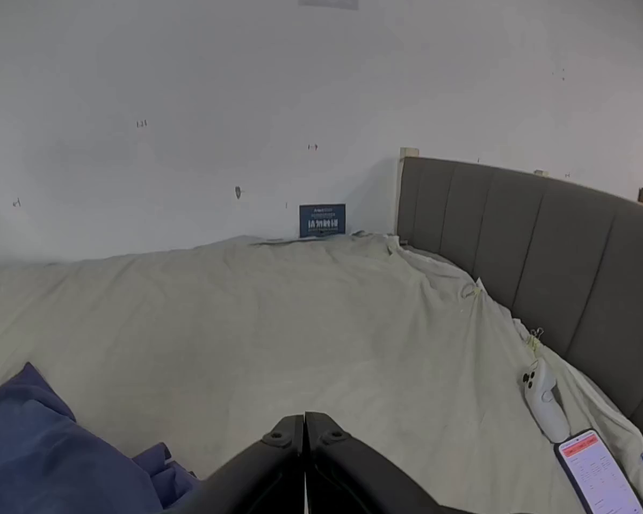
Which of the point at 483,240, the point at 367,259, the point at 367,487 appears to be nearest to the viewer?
the point at 367,487

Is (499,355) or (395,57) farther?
(395,57)

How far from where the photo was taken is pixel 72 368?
1.261ft

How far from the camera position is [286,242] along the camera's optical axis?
41.09 inches

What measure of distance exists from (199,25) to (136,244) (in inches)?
33.12

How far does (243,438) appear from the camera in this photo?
31.6 cm

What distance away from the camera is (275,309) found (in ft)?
1.944

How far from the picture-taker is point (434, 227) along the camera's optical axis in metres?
0.846

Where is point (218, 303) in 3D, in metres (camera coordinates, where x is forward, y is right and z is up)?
(0.617, -0.217, -0.096)

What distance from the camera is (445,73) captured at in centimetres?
106.1

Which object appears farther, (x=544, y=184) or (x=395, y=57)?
(x=395, y=57)

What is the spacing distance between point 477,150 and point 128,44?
4.782 ft

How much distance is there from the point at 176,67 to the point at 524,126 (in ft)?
4.992

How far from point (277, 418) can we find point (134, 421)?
0.198 meters

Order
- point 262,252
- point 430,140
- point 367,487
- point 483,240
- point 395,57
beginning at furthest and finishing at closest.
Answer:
point 430,140 → point 395,57 → point 262,252 → point 483,240 → point 367,487

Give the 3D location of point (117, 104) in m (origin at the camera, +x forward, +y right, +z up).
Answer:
(0.849, -0.715, 0.564)

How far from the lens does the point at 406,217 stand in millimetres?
1023

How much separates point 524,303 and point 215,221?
0.989 m

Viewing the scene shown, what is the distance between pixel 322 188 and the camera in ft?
3.681

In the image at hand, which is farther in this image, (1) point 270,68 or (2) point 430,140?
(2) point 430,140

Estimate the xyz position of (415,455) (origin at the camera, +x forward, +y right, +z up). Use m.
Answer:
(0.293, 0.112, -0.226)

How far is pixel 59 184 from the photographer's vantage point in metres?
0.869

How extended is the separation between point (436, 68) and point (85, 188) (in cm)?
143.9
